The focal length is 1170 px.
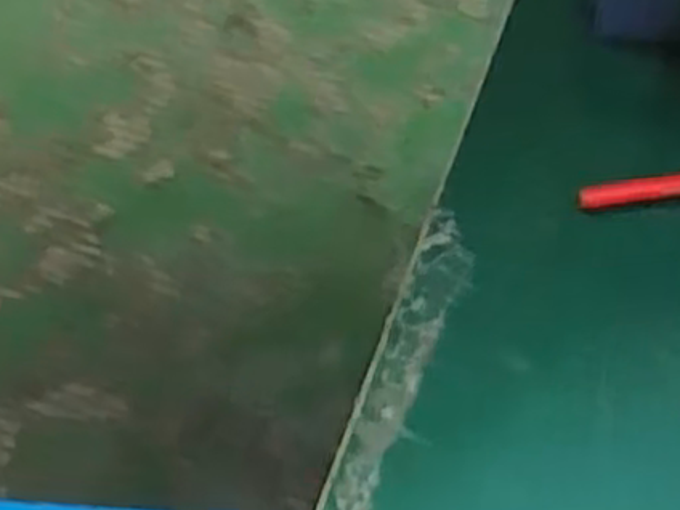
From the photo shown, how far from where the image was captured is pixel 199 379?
1319 millimetres

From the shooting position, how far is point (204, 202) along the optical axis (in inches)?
59.93

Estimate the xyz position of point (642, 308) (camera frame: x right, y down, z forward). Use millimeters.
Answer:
(125, 22, 473)

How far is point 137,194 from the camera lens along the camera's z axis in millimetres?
1543

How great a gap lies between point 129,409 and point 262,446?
0.157 meters

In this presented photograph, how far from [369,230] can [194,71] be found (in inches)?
16.66

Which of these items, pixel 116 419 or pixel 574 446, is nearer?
pixel 574 446

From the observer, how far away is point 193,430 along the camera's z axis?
130.5 centimetres

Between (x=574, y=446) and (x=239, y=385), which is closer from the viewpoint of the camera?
(x=574, y=446)

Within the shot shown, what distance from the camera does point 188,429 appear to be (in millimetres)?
1307

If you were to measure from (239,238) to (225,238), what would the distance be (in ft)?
0.058

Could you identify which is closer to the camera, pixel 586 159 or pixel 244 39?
pixel 586 159

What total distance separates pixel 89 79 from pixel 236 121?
24.8 cm

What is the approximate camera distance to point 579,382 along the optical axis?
454mm

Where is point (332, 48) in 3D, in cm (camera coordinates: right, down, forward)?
(-1.0, -30.1, 172.9)

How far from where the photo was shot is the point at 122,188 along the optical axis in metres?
1.548

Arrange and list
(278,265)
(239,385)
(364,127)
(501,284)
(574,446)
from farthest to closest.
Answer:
(364,127) → (278,265) → (239,385) → (501,284) → (574,446)

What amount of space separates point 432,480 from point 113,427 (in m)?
0.934

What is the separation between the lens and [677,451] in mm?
432

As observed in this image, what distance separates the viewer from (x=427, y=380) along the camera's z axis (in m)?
0.457

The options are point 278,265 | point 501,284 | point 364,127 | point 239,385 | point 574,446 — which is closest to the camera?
point 574,446

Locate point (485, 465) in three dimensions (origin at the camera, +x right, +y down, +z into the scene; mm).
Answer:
(54, 79, 434)

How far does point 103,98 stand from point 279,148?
27.8 cm
